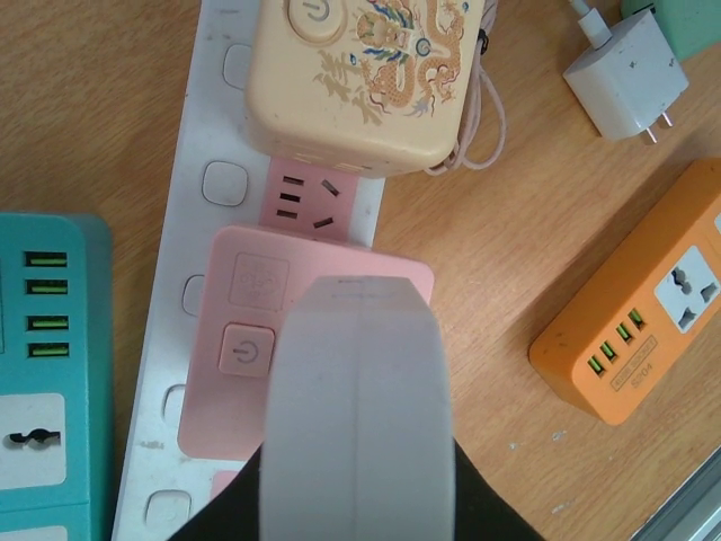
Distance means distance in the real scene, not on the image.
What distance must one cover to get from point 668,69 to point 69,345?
0.919 feet

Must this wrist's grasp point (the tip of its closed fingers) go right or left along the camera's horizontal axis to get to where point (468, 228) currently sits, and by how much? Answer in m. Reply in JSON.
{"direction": "right", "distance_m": 0.054}

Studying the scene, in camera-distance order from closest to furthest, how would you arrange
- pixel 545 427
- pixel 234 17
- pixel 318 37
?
1. pixel 318 37
2. pixel 234 17
3. pixel 545 427

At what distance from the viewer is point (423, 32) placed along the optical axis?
0.361ft

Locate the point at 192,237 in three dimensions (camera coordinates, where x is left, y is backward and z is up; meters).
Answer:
(0.059, -0.157, 0.011)

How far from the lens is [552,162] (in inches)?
8.92

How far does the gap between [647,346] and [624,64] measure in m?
0.135

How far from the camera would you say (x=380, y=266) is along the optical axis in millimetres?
114

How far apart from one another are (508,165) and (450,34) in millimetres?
120

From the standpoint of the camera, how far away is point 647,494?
27.2 centimetres

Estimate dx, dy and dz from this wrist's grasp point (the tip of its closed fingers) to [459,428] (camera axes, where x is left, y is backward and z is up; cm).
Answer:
(-5.3, -13.5, -5.1)

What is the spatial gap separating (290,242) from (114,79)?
0.121 m

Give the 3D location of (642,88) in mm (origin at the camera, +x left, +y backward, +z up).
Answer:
(-133, -204, 83)

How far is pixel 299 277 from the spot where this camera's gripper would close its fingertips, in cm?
3.7

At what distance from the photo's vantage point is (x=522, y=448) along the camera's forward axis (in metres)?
0.242

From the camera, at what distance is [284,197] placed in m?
0.164

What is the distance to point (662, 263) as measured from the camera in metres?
0.214

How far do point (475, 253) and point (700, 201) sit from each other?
0.393 ft

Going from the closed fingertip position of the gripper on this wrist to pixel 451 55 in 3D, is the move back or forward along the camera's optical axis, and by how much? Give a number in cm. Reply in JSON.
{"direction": "forward", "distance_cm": 1.8}

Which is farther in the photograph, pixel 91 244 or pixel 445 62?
pixel 91 244

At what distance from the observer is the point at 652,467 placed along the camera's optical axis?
0.888 ft

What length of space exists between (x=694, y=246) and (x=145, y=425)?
0.859 ft

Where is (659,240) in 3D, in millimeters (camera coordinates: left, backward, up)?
(-155, -224, 14)

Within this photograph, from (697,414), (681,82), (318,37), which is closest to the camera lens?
(318,37)

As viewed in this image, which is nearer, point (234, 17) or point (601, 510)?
point (234, 17)

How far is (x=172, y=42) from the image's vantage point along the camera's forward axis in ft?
0.573

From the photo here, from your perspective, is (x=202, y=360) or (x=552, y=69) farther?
(x=552, y=69)
